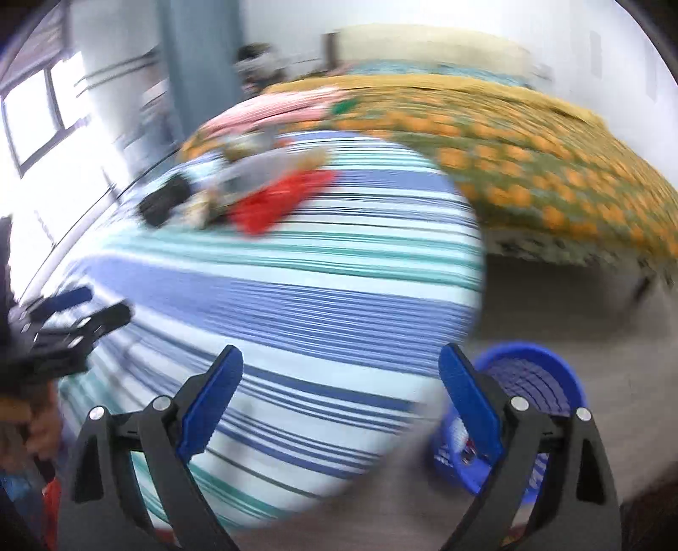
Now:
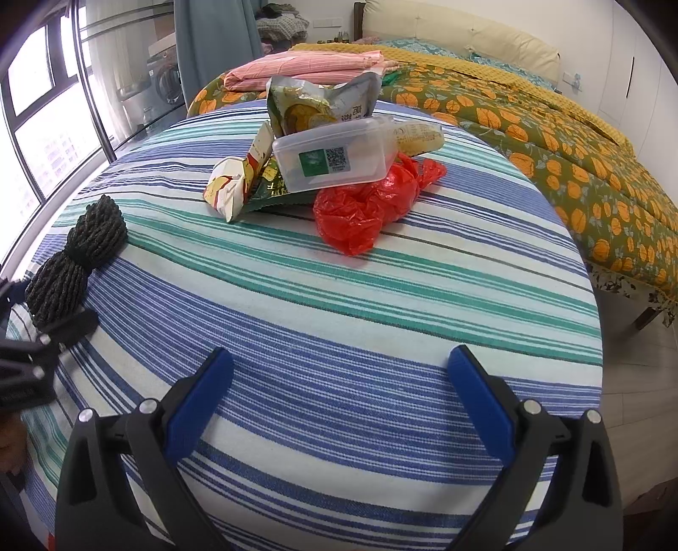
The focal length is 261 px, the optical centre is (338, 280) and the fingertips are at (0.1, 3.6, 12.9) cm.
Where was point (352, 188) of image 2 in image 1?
[253, 197]
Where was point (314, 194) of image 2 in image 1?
[237, 204]
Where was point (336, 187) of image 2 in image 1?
[246, 198]
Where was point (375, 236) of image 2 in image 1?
[267, 222]
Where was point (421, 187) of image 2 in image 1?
[313, 190]
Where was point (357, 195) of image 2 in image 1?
[258, 200]
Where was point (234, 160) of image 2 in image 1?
[204, 193]
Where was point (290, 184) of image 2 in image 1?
[226, 200]
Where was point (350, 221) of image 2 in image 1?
[251, 216]
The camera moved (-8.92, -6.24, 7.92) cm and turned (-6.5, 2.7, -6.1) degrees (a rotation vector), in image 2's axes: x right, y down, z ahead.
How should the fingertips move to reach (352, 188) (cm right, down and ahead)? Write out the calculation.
Same point in image 1: (253, 197)
Lens distortion: too large to triangulate
Estimated depth ≈ 13.6 cm
Right of the camera ≈ 0.8 cm
Down from the camera ≈ -5.0 cm
Offset = (right, down, depth) − fingertips = (0.8, -5.0, 13.6) − (0.1, 3.6, 12.9) = (0.7, -8.6, 0.7) cm
If I closed now, would that point be between the fingertips? no
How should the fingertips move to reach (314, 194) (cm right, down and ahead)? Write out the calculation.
Same point in image 1: (237, 204)
Lens distortion: too large to triangulate
Estimated depth ≈ 16.3 cm
Right of the camera ≈ -1.6 cm
Down from the camera ≈ -5.6 cm
Offset = (right, down, depth) − fingertips = (-1.6, -5.6, 16.3) − (0.1, 3.6, 12.9) = (-1.7, -9.2, 3.4) cm
If I closed now, would that point be between the fingertips? no
